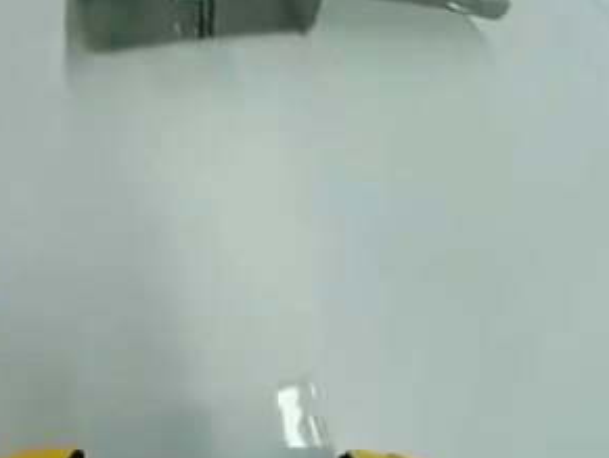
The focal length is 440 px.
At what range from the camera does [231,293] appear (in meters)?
0.145

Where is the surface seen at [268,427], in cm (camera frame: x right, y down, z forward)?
(-0.9, 6.2, 13.0)

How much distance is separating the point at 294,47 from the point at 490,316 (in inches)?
5.89

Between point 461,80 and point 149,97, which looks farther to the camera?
point 461,80

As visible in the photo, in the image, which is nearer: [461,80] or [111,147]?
[111,147]

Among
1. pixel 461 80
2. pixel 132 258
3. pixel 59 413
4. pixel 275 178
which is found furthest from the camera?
pixel 461 80

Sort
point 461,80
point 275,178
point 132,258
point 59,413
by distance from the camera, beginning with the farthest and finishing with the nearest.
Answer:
point 461,80, point 275,178, point 132,258, point 59,413

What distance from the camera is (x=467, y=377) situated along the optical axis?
0.151m

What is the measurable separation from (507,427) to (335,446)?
0.234 feet

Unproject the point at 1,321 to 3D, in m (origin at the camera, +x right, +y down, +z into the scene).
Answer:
(-0.102, 0.031, 0.122)

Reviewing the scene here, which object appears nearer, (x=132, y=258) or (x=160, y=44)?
(x=132, y=258)

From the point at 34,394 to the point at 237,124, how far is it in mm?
128

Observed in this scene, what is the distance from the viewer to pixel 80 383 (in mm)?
121

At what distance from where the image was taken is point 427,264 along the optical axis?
16.7cm

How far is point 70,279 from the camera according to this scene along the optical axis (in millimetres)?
135

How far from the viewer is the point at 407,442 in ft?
0.449

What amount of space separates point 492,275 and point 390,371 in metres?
0.063

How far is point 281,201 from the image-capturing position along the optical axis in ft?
0.540

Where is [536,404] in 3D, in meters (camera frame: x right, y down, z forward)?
(0.098, 0.067, 0.153)

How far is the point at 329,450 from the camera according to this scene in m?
0.130

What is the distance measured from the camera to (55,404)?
116mm

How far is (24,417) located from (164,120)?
0.125 m

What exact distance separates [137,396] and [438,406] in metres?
0.103
